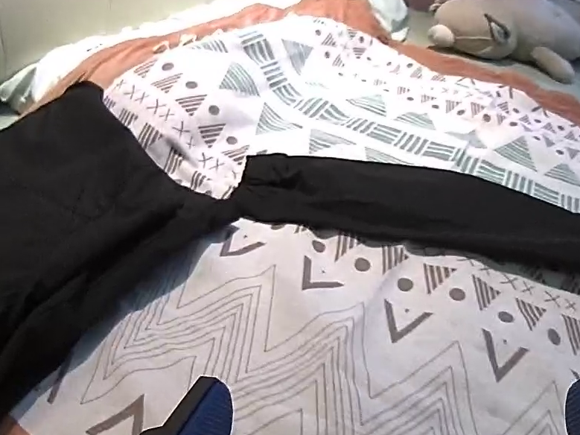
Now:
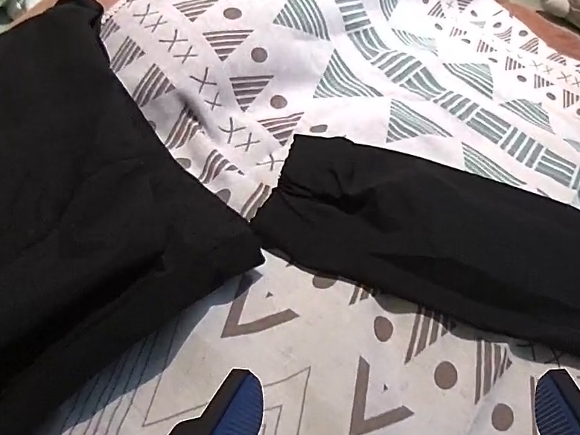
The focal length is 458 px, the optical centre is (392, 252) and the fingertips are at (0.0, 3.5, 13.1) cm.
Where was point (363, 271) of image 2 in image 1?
[301, 215]
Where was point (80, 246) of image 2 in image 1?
[130, 208]
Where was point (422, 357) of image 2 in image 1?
[345, 256]
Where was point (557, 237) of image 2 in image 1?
[443, 187]
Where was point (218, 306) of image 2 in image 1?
[215, 243]
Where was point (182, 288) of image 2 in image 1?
[192, 228]
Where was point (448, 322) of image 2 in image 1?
[360, 238]
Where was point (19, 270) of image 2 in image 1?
[95, 224]
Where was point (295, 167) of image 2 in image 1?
[250, 170]
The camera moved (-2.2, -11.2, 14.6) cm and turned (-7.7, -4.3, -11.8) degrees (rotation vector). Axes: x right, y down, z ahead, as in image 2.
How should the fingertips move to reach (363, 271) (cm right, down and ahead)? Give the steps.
In image 1: (301, 215)
Lens distortion: small
With the camera's turn undone = (301, 215) rotated by (7.7, 4.3, 11.8) degrees = (350, 139)
Shift in y = 139 − 271 = -132 px
Pixels from centre = 139 − 252 = -113 px
Depth = (focal length × move down − pixels from centre × move ahead) ÷ shift = (458 × (-11.2) − (-113) × 14.6) ÷ (-132) = (-5129.6 − (-1649.8)) ÷ (-132) = -3479.8 ÷ (-132) = 26.4 cm
Right of the camera = (x − centre x) × depth ÷ focal length = (363 − 392) × 26.4 ÷ 458 = -1.7 cm
Down from the camera = (y − centre y) × depth ÷ focal length = (271 − 252) × 26.4 ÷ 458 = 1.1 cm
Offset = (right, down, depth) − fingertips = (-1.7, 1.1, 26.4) − (0.0, 3.5, 13.1) = (-1.7, -2.4, 13.3) cm
Would closing now pinch that exact spot? no
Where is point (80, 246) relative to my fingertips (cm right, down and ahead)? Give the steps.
In image 1: (130, 208)
Lens distortion: too large to triangulate
Depth by eye ≈ 17.2 cm
Right of the camera ≈ -14.1 cm
Down from the camera ≈ -0.3 cm
Offset = (right, down, depth) − fingertips = (-14.1, -0.3, 17.2) − (0.0, 3.5, 13.1) = (-14.1, -3.8, 4.1) cm
Would closing now pinch that exact spot? no
